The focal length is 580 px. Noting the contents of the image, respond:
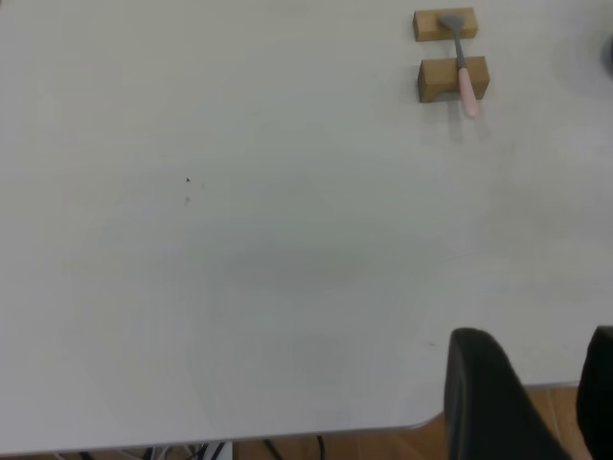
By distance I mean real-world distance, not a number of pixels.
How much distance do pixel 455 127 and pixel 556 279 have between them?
174 mm

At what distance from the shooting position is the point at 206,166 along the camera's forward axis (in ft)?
1.85

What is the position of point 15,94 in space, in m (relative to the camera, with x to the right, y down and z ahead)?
(-0.306, -0.147, 0.610)

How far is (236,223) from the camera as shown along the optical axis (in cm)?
53.7

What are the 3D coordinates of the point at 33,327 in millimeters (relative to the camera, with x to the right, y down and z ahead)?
(-235, 76, 498)

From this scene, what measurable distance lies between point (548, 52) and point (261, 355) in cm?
42.9

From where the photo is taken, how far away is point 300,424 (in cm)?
45.8

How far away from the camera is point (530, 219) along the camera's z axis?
530 mm

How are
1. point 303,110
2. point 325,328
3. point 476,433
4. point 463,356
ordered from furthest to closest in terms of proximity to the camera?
1. point 303,110
2. point 325,328
3. point 463,356
4. point 476,433

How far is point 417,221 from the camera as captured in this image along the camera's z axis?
0.53 meters

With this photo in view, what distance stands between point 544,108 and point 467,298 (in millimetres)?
221

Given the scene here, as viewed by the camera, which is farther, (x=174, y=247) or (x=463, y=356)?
(x=174, y=247)

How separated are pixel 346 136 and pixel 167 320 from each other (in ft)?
0.80

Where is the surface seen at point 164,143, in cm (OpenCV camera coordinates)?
(-14.6, -9.2, 57.8)

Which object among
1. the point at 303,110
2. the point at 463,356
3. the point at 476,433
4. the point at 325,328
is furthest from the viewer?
the point at 303,110

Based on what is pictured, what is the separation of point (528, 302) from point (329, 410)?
0.19 m

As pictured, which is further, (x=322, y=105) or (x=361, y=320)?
(x=322, y=105)

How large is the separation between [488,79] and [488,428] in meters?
0.53

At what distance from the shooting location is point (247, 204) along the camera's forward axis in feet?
1.79

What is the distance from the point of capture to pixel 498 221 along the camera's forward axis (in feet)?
1.74

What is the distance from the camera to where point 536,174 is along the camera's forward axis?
21.67 inches

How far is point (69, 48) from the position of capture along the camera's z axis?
63.6 cm
